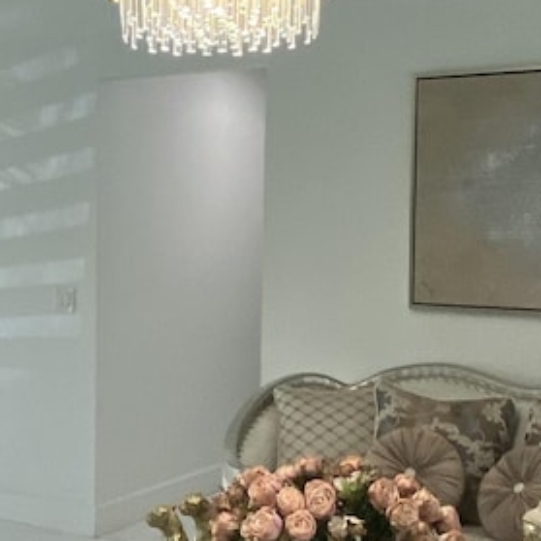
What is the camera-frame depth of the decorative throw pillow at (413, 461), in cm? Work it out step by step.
Edges: (370, 446), (463, 493)
Real size across the line of sight ≈ 35.4 cm
Apparent size = √((463 − 370)² + (493 − 446)²) = 104 px
Focal length ≈ 1200 px
Distance = focal length × real size / apparent size = 1200 × 35.4 / 104 = 408.5 cm
